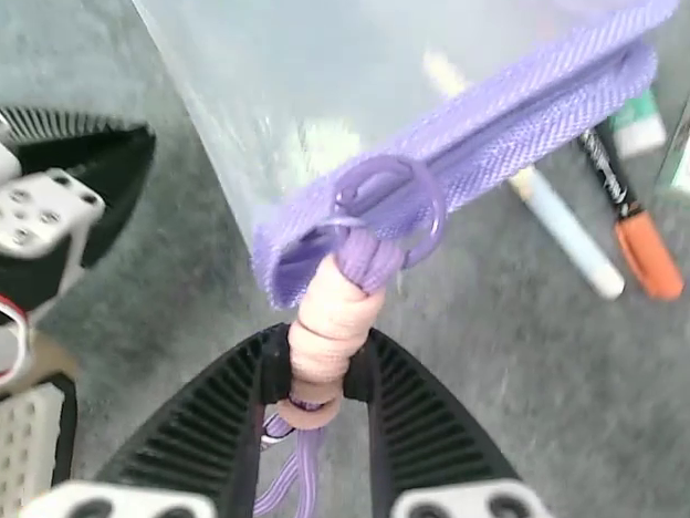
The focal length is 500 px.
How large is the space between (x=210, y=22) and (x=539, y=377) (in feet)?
0.779

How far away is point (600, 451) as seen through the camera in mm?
232

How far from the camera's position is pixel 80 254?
0.548 ft

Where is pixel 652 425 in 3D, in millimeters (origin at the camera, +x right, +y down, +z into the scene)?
(144, 78, 232)

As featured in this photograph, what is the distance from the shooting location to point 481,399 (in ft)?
0.777

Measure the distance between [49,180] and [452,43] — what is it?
0.190 m

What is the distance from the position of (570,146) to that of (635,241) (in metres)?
0.054

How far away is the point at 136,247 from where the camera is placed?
248mm

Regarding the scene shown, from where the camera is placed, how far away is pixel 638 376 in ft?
0.768

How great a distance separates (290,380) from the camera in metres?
0.121

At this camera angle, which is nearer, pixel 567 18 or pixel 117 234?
pixel 117 234

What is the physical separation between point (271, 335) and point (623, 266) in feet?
0.625

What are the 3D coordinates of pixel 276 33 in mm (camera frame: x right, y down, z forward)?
(-34, -113, 251)

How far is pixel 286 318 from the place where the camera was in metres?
0.243

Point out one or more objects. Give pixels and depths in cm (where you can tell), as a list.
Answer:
- white pen (563, 229): 23.6 cm
- orange-capped marker (636, 246): 23.2 cm
- zipper ring (388, 206)

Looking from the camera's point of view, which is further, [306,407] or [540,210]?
[540,210]

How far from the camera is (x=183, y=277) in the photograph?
246 millimetres

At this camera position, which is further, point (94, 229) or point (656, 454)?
point (656, 454)
